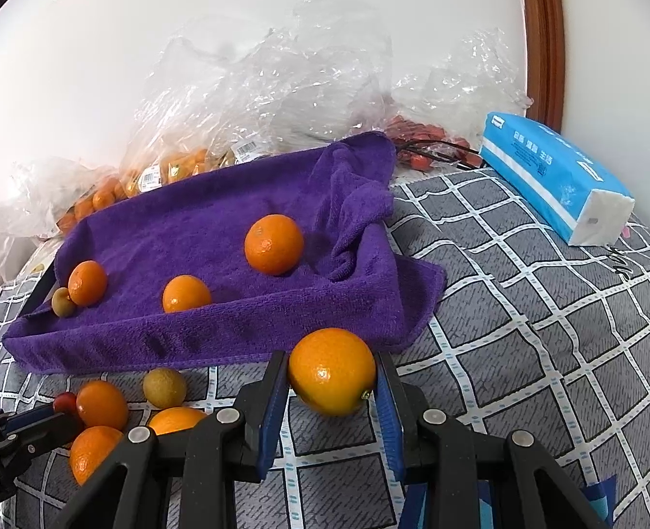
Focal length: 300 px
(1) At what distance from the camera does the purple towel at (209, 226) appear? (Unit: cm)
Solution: It's 26.8 centimetres away.
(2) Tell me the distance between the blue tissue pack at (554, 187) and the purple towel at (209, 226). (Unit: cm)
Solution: 30.4 centimetres
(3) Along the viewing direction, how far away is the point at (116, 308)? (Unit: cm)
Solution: 19.9 centimetres, roughly.
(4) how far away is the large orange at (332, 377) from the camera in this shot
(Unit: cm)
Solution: About 9.6 centimetres.
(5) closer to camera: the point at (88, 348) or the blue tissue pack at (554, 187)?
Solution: I'd say the point at (88, 348).
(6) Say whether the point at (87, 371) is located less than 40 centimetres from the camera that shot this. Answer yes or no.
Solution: yes
